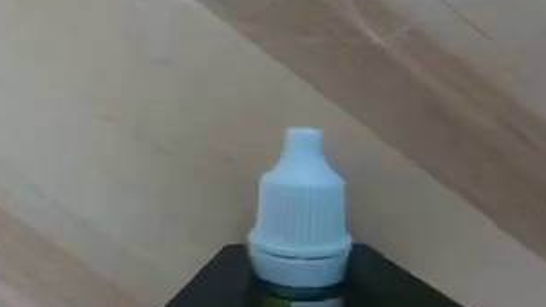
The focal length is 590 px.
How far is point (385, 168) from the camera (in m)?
0.107
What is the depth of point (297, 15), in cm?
10.3
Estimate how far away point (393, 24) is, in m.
0.102
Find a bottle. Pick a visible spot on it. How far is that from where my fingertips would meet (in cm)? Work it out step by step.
Where the fingertips would meet: at (295, 265), depth ≈ 10.9 cm
Bottle: at (299, 237), depth ≈ 9.4 cm
Ahead = object depth − fingertip depth = 9.4 − 10.9 = -1.5 cm
Right of the fingertips ≈ -0.1 cm
Down from the fingertips ≈ -0.7 cm
Straight-line distance = √(ahead² + right² + down²) = √((-1.5)² + (-0.1)² + (-0.7)²) = 1.7 cm
